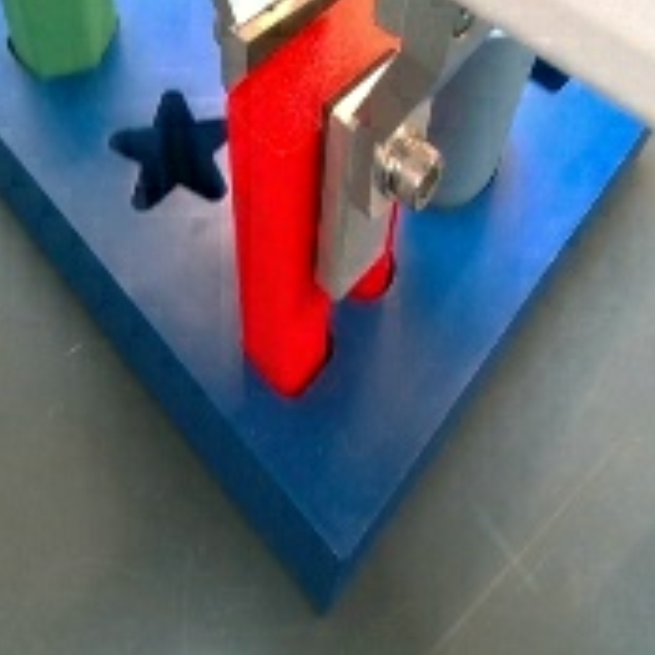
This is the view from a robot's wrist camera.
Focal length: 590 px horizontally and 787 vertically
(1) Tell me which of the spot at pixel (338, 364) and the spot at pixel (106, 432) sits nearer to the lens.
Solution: the spot at pixel (338, 364)
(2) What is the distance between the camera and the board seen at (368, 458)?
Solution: 16.1 cm
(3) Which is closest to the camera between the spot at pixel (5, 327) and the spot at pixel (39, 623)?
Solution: the spot at pixel (39, 623)
